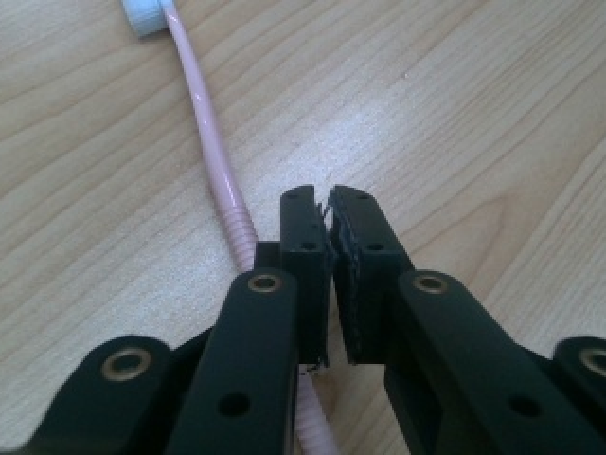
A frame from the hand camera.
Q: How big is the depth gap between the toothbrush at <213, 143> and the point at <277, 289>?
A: 5.5 centimeters
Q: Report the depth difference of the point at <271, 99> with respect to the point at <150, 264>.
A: 2.4 centimeters
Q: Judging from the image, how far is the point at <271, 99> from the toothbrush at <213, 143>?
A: 2.7 centimeters
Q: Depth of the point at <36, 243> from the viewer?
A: 11.4 centimeters
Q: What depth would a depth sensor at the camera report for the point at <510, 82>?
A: 15.4 centimeters
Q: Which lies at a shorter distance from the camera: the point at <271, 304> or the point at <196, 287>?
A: the point at <271, 304>
